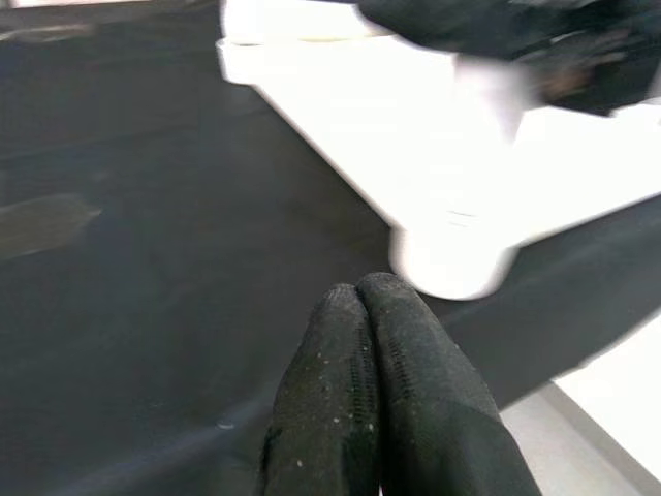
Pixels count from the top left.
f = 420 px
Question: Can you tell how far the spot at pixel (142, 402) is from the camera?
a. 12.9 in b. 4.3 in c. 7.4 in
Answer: c

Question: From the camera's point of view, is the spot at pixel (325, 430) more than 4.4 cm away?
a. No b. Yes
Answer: b

